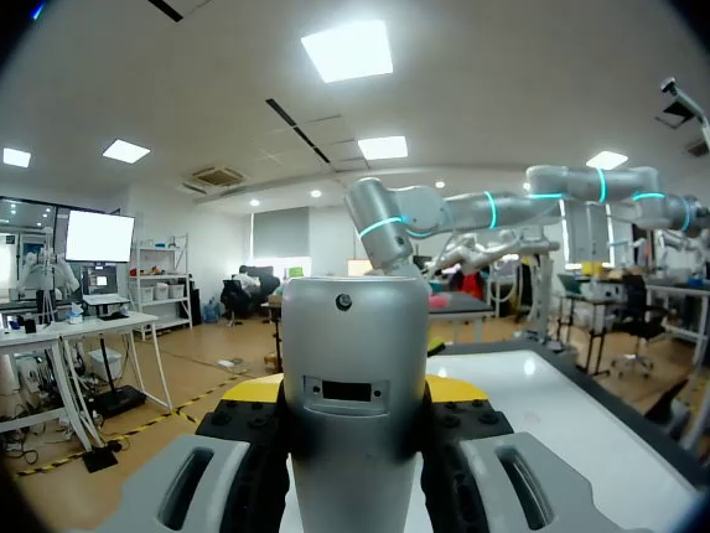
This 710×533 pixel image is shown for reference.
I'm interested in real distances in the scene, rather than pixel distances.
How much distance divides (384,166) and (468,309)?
117.97 inches

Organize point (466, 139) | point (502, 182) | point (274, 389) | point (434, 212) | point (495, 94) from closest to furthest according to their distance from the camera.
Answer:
point (274, 389), point (434, 212), point (495, 94), point (466, 139), point (502, 182)

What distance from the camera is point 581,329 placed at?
2593 mm

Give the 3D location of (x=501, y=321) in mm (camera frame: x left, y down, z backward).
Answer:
(-2456, 935, -3868)

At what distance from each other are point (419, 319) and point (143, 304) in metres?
4.583

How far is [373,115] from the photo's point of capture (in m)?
2.485

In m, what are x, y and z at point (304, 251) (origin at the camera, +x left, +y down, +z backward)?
(1.103, -0.335, -5.631)

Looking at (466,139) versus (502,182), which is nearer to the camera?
(466,139)

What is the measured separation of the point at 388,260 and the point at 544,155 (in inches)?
158.64

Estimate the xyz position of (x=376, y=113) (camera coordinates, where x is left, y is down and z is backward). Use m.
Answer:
(-0.217, -1.621, -2.439)

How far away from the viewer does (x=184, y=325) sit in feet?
13.799

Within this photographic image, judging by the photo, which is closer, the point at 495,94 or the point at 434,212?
the point at 434,212

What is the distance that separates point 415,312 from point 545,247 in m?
2.257

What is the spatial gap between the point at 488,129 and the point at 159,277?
5.333m

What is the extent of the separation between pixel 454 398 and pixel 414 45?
219.1cm

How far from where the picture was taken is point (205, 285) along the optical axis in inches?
194.62

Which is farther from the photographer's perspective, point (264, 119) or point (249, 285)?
point (249, 285)

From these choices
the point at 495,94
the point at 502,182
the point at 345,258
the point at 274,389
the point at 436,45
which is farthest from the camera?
the point at 345,258

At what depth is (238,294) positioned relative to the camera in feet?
16.650

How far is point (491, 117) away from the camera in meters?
2.294

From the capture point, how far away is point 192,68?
134.1 centimetres

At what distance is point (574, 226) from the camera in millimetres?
4042

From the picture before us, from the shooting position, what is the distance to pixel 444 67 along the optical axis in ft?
5.350
